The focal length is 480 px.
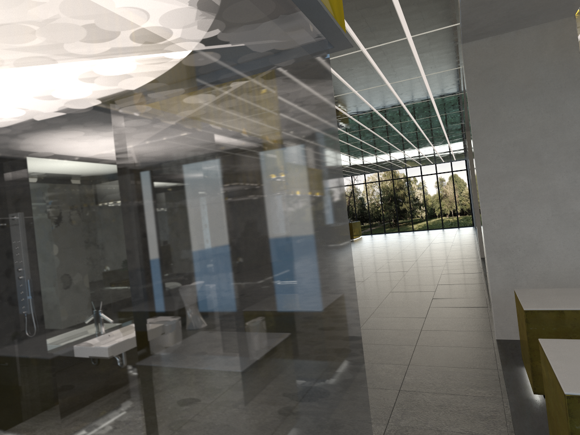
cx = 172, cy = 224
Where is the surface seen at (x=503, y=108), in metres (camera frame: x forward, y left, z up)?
(8.47, -5.81, 2.04)

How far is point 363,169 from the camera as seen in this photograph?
4054cm

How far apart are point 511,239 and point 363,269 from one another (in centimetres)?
1260

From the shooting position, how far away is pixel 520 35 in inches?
327

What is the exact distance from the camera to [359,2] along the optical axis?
306 inches

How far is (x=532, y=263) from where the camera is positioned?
8371mm

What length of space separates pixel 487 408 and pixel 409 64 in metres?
8.49

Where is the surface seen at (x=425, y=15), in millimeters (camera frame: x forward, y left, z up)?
(8596, -4505, 3732)

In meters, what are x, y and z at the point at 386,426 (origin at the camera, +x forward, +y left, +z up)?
(5.73, -2.52, -2.39)

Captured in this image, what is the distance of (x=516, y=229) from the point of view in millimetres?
8468

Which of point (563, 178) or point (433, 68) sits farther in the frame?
point (433, 68)

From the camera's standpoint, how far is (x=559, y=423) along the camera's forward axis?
12.7 ft

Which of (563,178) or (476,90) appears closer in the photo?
(563,178)

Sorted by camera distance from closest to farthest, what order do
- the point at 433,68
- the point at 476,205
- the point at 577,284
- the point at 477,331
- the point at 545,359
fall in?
1. the point at 545,359
2. the point at 577,284
3. the point at 477,331
4. the point at 433,68
5. the point at 476,205

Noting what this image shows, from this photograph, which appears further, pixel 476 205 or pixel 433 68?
pixel 476 205

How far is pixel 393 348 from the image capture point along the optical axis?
28.9 ft

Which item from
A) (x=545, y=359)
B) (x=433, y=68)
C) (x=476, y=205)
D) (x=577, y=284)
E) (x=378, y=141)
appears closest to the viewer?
(x=545, y=359)

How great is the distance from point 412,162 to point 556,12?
34.0 m

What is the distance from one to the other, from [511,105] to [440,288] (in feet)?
24.2

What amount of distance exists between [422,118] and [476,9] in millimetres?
13209

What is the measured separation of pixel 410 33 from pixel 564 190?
3941 millimetres

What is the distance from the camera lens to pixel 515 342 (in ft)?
27.5

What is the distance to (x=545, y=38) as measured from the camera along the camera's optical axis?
26.6 feet
